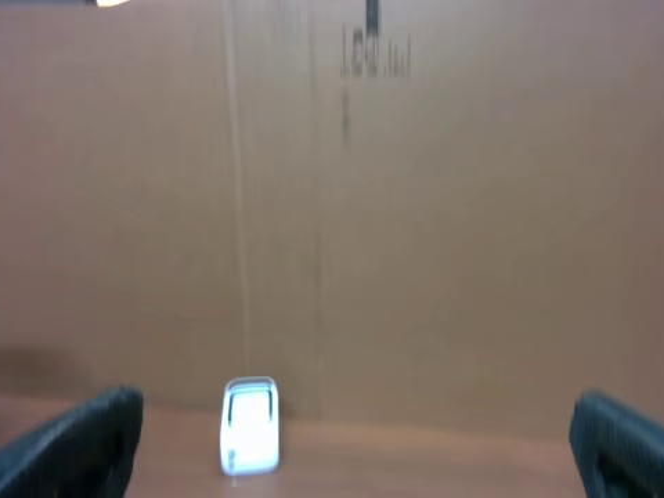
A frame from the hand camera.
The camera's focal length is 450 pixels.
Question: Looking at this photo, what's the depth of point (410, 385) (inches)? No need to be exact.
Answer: 32 inches

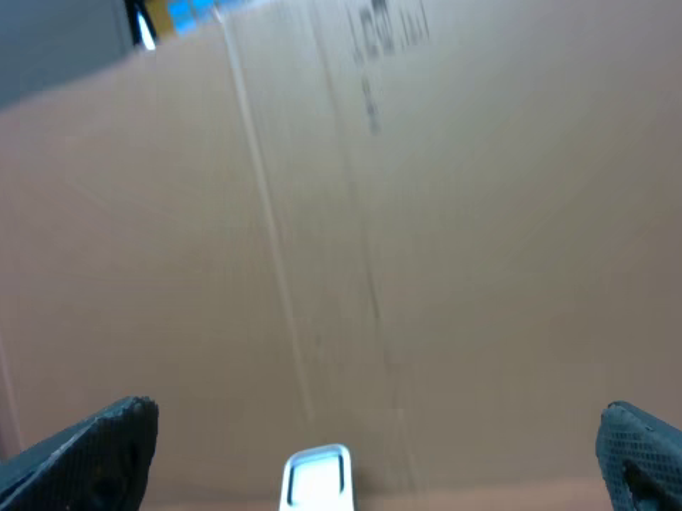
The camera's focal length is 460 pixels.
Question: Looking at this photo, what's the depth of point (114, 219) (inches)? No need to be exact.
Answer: 32 inches

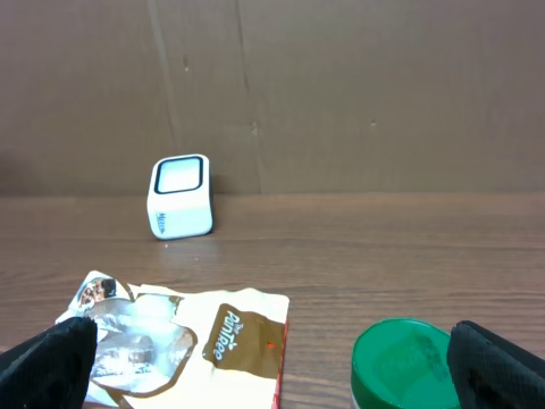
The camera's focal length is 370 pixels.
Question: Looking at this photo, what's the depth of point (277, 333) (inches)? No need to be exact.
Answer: 13 inches

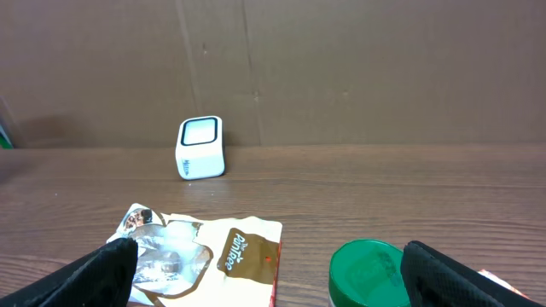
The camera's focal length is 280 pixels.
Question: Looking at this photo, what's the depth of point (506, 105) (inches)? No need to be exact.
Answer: 20 inches

